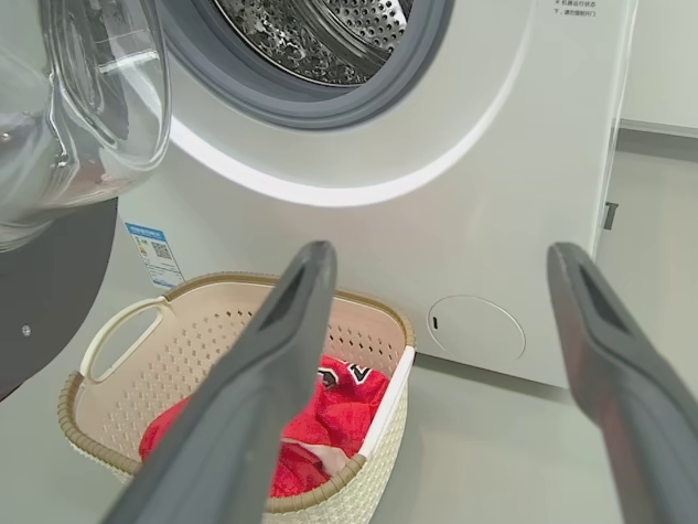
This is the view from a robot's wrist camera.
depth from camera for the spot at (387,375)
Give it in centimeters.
59.5 centimeters.
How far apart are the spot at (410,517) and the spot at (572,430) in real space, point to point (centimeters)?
18.9 centimeters.
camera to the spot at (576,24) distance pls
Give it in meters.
0.338 meters.
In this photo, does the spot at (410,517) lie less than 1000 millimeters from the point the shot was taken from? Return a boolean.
True
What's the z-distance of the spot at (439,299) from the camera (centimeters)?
56.5 centimeters.
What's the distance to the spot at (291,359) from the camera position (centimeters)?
8.1 centimeters.
